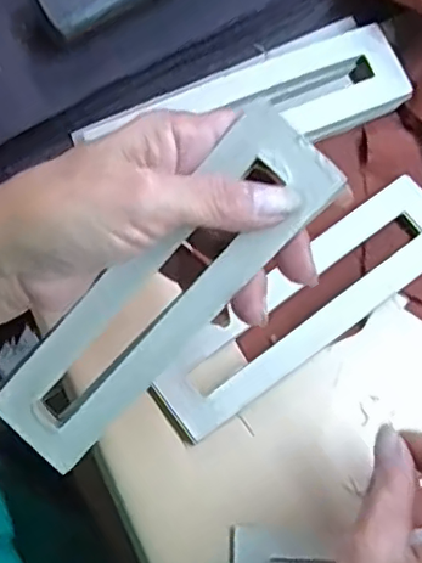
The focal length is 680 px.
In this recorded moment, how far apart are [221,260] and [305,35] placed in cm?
16.8

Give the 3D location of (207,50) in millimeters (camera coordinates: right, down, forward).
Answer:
(-3, -116, 350)

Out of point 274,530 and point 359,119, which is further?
point 359,119

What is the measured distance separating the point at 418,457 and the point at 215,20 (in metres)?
0.231

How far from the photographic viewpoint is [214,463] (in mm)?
304

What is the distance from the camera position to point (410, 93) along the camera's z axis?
1.142 ft

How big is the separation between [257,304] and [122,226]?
2.30 inches

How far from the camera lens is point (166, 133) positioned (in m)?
0.234

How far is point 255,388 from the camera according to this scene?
30.9 centimetres

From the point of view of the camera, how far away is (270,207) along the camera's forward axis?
0.774 ft

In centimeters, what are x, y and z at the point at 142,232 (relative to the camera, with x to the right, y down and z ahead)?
(-2.2, -1.5, 21.8)

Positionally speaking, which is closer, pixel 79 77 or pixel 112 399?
pixel 112 399

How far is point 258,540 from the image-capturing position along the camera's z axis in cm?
29.4

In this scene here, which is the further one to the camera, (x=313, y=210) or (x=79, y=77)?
(x=79, y=77)

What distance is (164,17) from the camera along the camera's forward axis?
0.346 m

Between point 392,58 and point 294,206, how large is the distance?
0.153 metres

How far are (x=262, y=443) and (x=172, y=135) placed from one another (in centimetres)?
14.7

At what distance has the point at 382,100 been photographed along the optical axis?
34.6 cm

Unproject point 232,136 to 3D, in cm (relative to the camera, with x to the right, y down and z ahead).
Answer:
(0.7, -5.0, 24.0)

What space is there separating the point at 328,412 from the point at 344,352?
1.18 inches

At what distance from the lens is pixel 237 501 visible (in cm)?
30.0

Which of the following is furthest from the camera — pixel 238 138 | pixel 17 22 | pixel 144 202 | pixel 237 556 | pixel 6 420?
pixel 17 22

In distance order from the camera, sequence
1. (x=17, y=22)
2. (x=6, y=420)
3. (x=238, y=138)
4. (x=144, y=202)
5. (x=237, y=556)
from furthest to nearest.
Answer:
(x=17, y=22)
(x=237, y=556)
(x=6, y=420)
(x=238, y=138)
(x=144, y=202)
